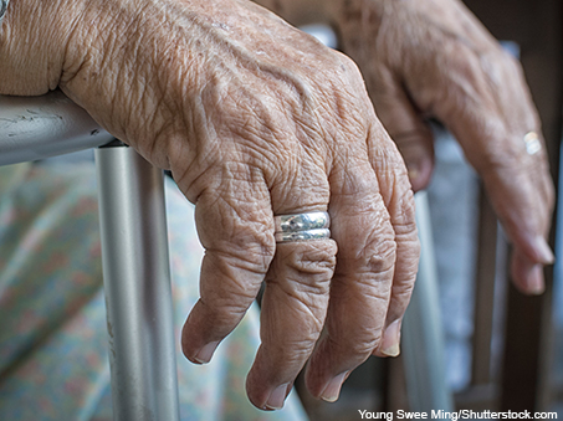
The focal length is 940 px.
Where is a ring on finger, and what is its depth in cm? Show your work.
Location: (302, 226)
Opposite edges: (275, 229), (329, 225)
Size in the image = √((329 − 275)² + (229 − 225)²) = 54 px
True size ≈ 1.9 cm
Depth = focal length × true size / size in the image = 940 × 1.9 / 54 = 33.1 cm
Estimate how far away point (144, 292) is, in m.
0.348
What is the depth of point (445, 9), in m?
0.469
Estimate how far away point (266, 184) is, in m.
0.323
